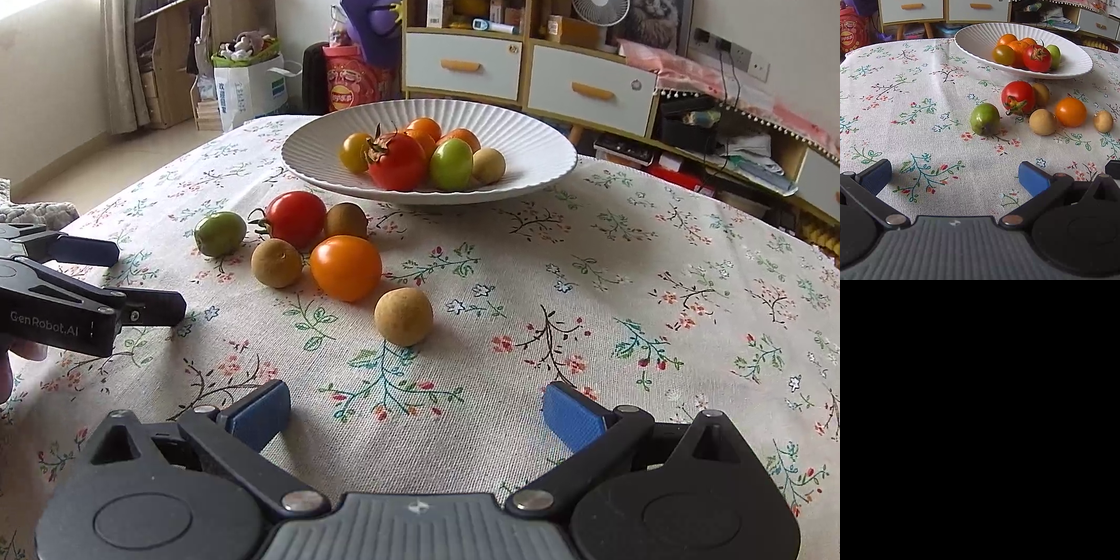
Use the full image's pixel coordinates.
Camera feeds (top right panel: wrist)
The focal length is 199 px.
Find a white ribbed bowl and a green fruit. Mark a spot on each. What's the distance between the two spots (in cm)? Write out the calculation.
White ribbed bowl: at (976, 40), depth: about 30.2 cm
Green fruit: at (984, 119), depth: about 16.9 cm
Gap across the image: about 12.6 cm
Depth gap = 30.2 - 16.9 = 13.3 cm
Distance = sqrt(gap across the image^2 + depth gap^2) = sqrt(12.6^2 + 13.3^2) = 18.3 cm
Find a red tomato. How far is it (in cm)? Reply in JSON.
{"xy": [1018, 96], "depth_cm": 18.9}
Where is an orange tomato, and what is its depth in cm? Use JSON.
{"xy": [1070, 112], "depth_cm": 17.8}
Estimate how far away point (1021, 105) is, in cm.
18.7
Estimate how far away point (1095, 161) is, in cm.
15.2
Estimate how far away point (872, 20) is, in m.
1.11
